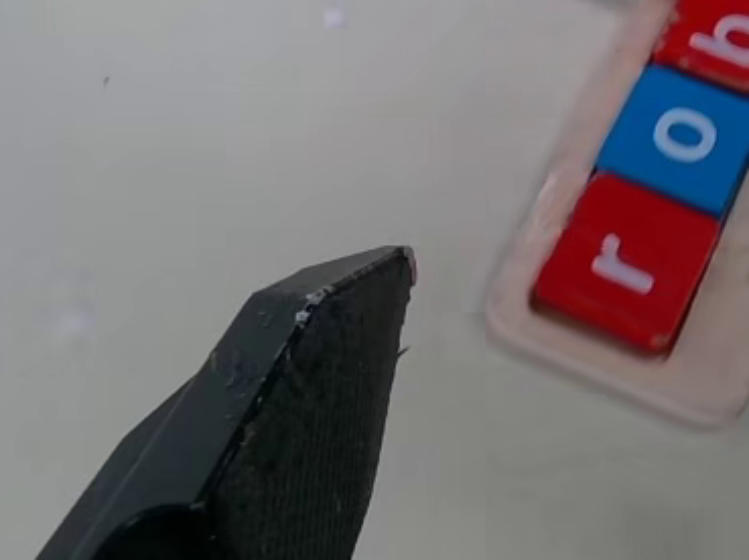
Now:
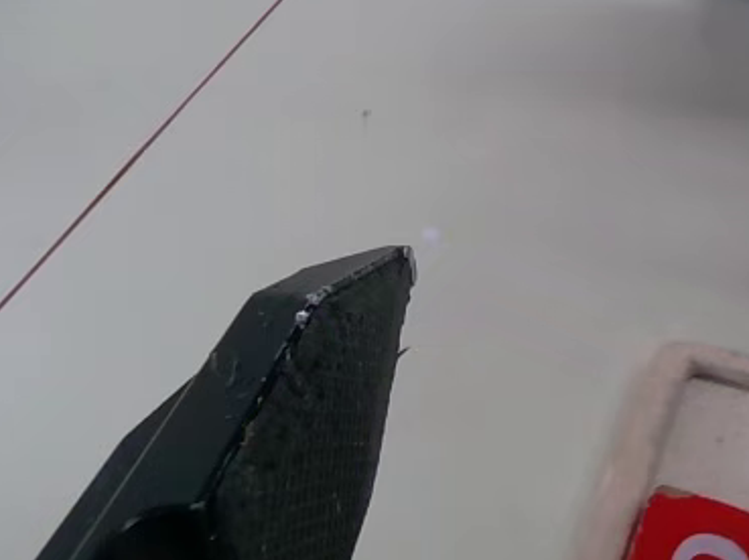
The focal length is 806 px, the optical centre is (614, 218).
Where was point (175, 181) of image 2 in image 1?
out of view
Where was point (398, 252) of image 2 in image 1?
on the gripper
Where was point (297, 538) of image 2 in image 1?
on the gripper
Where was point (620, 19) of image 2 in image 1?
out of view
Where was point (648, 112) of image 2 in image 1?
out of view
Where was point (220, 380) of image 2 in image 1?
on the gripper
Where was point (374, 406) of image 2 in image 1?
on the gripper
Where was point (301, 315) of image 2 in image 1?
on the gripper
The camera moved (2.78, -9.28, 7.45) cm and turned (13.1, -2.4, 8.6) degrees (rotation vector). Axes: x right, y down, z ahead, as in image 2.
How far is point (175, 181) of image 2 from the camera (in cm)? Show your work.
Same point in image 1: out of view, so can't triangulate
Estimated depth ≈ 23.0 cm
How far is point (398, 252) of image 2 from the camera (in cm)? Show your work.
Same point in image 1: it moves with the camera, so can't triangulate
Estimated depth ≈ 9.7 cm
